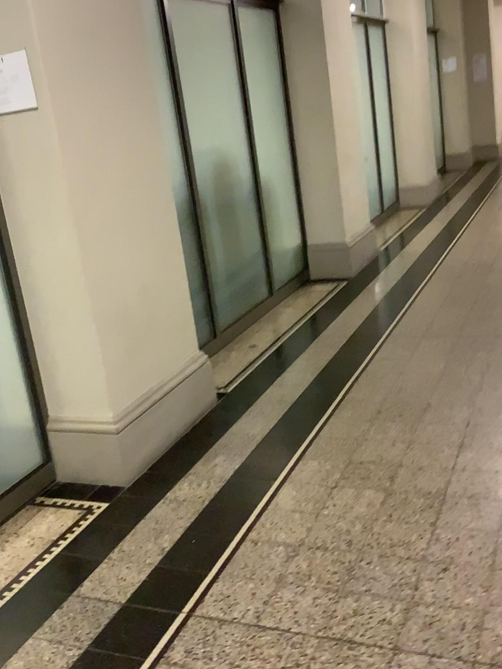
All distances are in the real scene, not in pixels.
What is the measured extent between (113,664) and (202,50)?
3.68 meters

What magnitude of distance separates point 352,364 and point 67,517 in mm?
1834

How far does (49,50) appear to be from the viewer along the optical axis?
2785 mm

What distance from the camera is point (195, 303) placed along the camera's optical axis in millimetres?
4124

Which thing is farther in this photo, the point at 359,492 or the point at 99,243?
the point at 99,243

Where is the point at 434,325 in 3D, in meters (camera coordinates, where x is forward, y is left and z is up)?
(4.59, -1.10, 0.06)

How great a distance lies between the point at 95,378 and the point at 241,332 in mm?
1877

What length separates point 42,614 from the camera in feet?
7.78

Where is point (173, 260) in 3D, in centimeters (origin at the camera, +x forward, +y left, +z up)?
(357, 36, 35)

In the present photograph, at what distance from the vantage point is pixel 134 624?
2.26 meters

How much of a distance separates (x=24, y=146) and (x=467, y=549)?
6.91 ft

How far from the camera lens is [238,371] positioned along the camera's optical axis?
4.28 meters

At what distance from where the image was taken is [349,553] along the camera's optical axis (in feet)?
8.10

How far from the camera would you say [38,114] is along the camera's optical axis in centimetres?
279

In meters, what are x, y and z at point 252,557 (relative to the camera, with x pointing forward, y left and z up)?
(2.52, 0.00, -0.73)

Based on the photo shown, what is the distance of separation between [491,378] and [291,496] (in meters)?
1.34

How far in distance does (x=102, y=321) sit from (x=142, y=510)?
756 millimetres

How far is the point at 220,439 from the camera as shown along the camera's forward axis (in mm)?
3460

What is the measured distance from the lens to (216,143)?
4.74 meters
